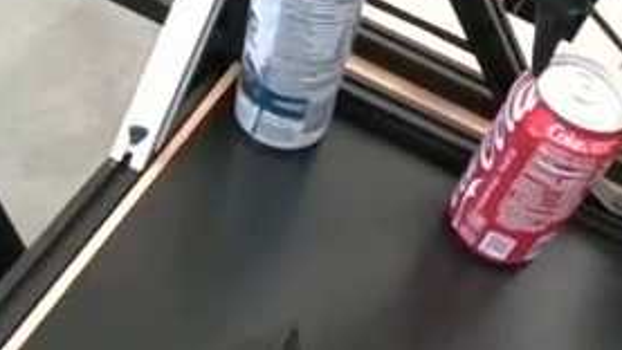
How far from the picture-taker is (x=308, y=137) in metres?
0.447

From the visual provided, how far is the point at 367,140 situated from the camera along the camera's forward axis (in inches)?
18.77

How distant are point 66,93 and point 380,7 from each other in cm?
115.4

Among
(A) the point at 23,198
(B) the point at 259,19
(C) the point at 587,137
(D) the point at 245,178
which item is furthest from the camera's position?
(A) the point at 23,198

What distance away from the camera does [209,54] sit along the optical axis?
49.4cm

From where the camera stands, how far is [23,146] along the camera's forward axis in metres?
1.467

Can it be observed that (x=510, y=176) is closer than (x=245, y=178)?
Yes

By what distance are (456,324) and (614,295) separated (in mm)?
113

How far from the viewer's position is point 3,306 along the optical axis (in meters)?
0.373

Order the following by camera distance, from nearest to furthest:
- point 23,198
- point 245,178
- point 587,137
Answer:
point 587,137 < point 245,178 < point 23,198

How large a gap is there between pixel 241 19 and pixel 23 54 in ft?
4.138

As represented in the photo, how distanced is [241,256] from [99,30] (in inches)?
54.61

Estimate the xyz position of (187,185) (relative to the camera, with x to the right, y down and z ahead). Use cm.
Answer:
(-6.7, 0.6, 43.2)

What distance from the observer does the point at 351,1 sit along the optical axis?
14.55 inches

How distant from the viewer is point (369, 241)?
42.8 cm

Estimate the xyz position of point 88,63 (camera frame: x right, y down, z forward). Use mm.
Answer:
(-447, -226, 1623)

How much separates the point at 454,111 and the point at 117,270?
24.3 cm

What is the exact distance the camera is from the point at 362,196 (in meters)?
0.447

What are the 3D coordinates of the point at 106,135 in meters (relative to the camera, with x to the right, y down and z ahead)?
(-0.387, -0.073, 1.514)

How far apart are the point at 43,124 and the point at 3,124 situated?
0.068 meters

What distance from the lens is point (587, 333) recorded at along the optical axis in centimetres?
41.2
